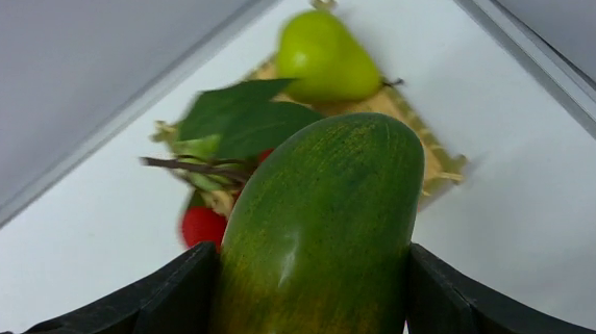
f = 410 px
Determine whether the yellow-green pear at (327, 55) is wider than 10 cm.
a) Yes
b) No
b
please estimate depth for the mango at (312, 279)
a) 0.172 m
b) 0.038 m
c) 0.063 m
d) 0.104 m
d
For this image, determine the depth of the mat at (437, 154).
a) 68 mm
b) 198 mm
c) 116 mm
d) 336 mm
d
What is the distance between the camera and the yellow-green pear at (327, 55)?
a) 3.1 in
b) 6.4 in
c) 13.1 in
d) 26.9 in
c
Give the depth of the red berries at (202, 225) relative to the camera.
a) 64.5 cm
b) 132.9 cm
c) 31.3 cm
c
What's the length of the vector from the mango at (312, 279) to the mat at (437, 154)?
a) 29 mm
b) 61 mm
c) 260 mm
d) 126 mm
c
